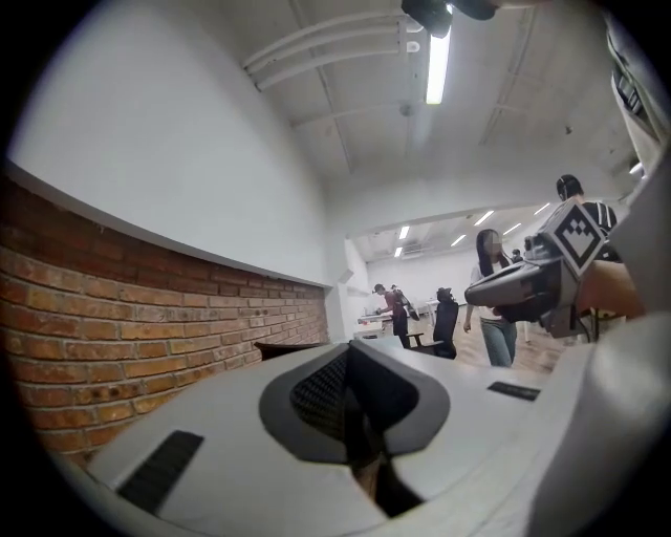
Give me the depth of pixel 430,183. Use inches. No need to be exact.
It's about 75 inches away.
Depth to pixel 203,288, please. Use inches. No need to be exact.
Maybe 21 inches.
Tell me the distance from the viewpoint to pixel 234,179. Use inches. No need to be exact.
Roughly 25 inches from the viewpoint.
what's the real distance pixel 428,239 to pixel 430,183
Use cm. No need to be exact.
It's about 358 centimeters.
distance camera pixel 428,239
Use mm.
About 5050 millimeters from the camera.
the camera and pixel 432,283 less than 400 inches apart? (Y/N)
Y
